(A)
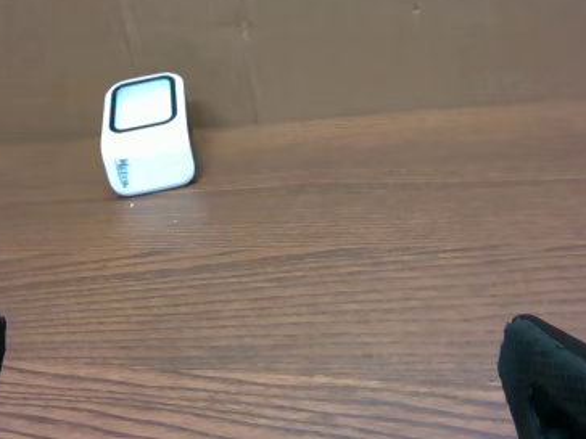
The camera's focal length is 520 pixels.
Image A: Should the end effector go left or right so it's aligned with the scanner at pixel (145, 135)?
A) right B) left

B) left

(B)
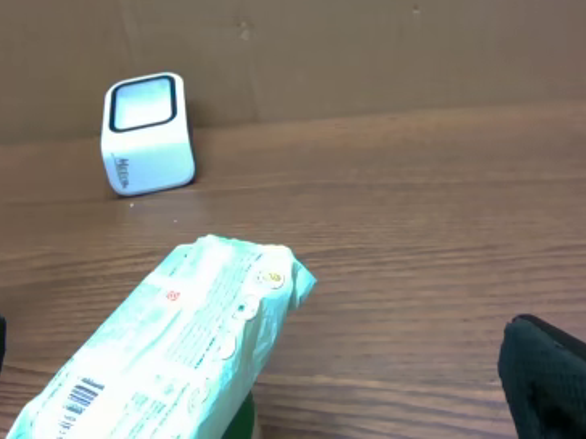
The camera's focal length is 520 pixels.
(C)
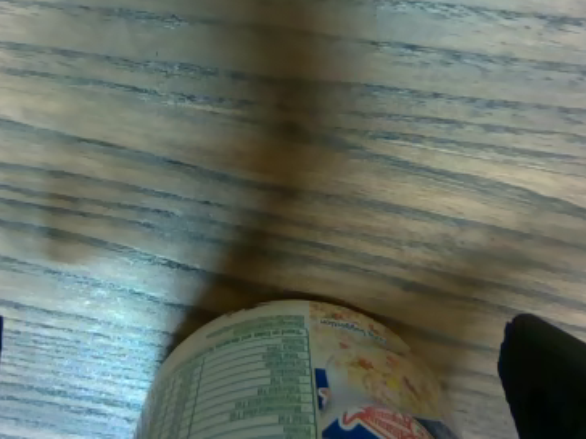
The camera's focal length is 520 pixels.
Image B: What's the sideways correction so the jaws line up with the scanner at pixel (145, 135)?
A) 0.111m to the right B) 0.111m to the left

B) 0.111m to the left

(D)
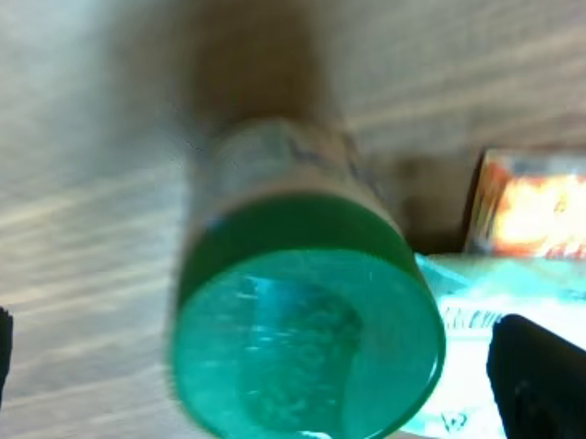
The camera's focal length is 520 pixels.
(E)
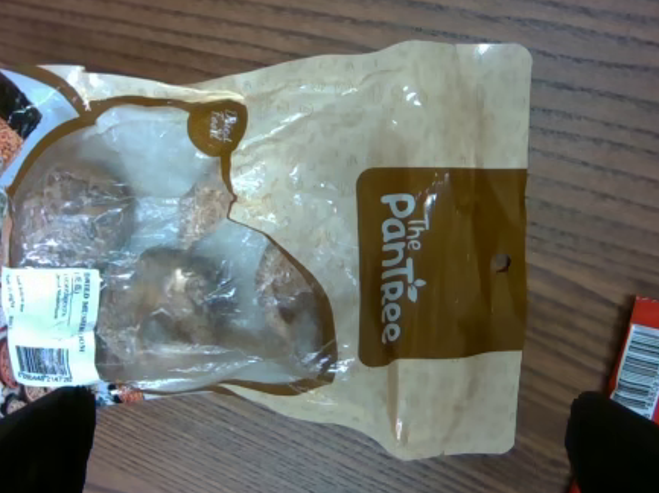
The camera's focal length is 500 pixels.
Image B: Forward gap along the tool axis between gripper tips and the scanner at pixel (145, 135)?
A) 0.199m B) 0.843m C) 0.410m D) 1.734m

C) 0.410m

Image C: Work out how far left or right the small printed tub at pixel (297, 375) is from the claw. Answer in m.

0.008m to the right

